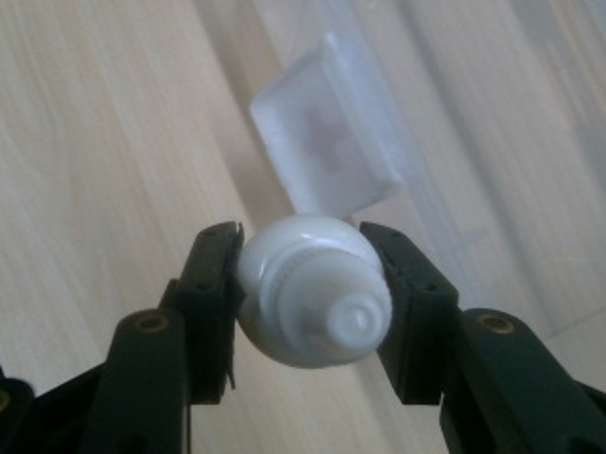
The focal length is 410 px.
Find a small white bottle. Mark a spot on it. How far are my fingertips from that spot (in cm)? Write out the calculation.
Where the fingertips would meet: pixel (291, 250), depth: about 11.2 cm
Small white bottle: pixel (309, 288), depth: about 7.2 cm
Ahead = object depth - fingertip depth = 7.2 - 11.2 = -4.0 cm
Right of the fingertips: about 0.0 cm
Down from the fingertips: about 0.4 cm
Total distance = sqrt(ahead^2 + right^2 + down^2) = sqrt((-4.0)^2 + 0.0^2 + 0.4^2) = 4.0 cm
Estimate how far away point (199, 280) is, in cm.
7.9
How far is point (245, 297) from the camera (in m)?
0.08
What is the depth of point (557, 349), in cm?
25.1
